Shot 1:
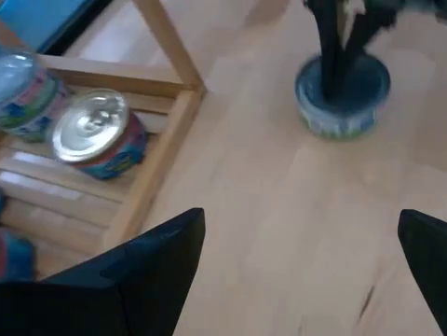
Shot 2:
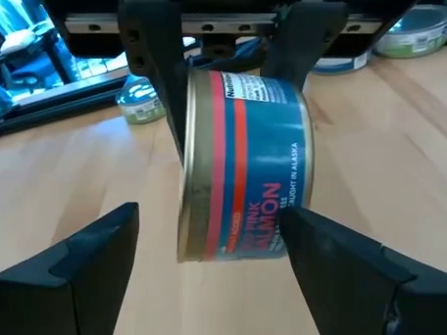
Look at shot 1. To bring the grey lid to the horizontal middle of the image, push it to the right.
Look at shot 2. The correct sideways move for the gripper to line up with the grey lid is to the right.
